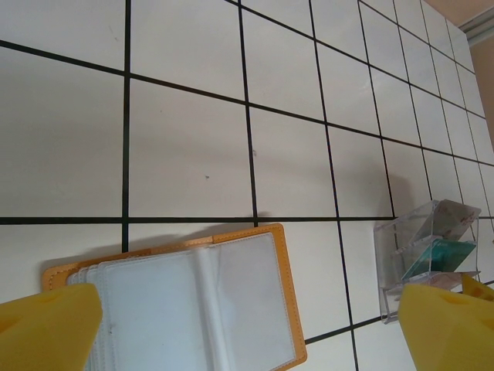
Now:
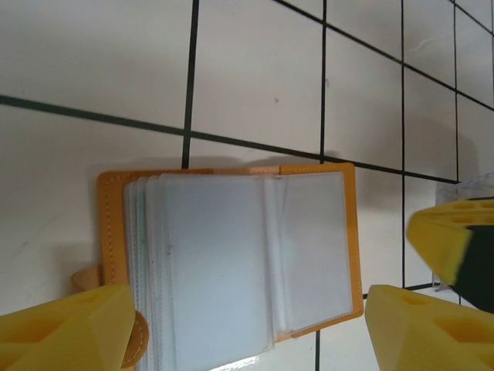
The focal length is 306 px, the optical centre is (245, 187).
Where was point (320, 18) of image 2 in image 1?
[243, 99]
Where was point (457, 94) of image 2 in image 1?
[382, 140]
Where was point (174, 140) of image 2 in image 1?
[112, 228]
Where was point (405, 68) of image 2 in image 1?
[329, 127]
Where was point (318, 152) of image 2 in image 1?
[251, 215]
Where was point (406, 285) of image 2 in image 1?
[354, 322]
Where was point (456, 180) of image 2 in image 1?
[392, 216]
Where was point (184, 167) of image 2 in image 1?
[124, 251]
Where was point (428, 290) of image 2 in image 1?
[377, 324]
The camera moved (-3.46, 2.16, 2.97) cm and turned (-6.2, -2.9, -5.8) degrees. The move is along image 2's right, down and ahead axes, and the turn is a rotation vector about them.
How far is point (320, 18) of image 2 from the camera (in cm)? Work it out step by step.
Match in image 1: (243, 99)
Lens distortion: small
Without the rotation = (243, 99) rotated by (6.2, 2.9, 5.8) degrees = (270, 63)
Shift in x = 270 - 320 = -50 px
Pixels from centre = 270 - 245 = 25 px
Depth = (focal length · move right - pixels from centre · move ahead) / shift = (306 · (-3.46) - 25 · 2.97) / (-50) = (-1058.76 - 74.25) / (-50) = -1133.01 / (-50) = 22.7 cm
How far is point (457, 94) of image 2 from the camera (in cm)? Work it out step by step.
Match in image 1: (382, 140)
Lens distortion: small
Without the rotation = (382, 140) rotated by (6.2, 2.9, 5.8) degrees = (410, 120)
Shift in x = 410 - 457 = -47 px
Pixels from centre = 410 - 245 = 165 px
Depth = (focal length · move right - pixels from centre · move ahead) / shift = (306 · (-3.46) - 165 · 2.97) / (-47) = (-1058.76 - 490.05) / (-47) = -1548.81 / (-47) = 33.0 cm
